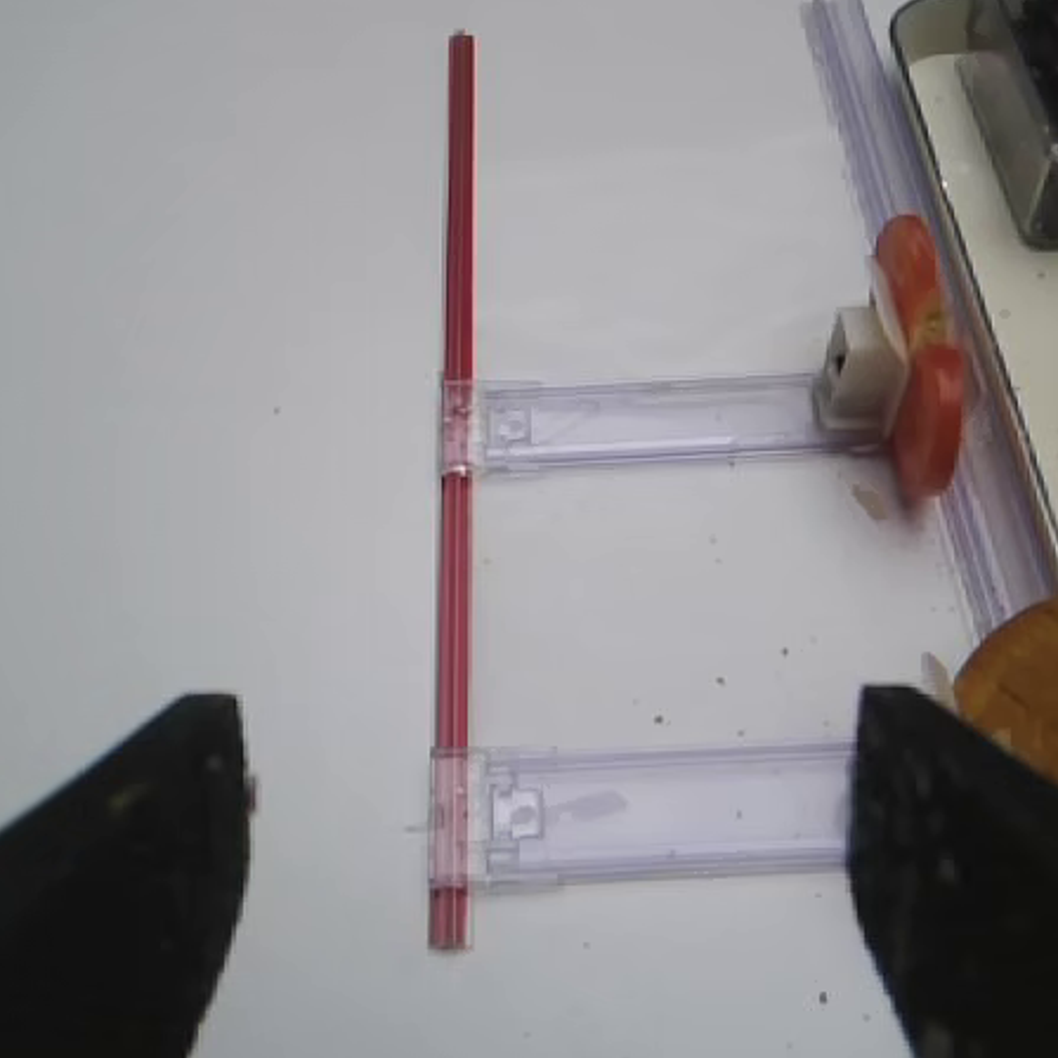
<question>From the viewpoint of the camera, is the thin red strip to the right or left of the tomato slice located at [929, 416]?</question>
<answer>left</answer>
<question>Relative to the photo, should the tomato slice be pushed down or up so it arrives at the thin red strip?</question>
<answer>down</answer>
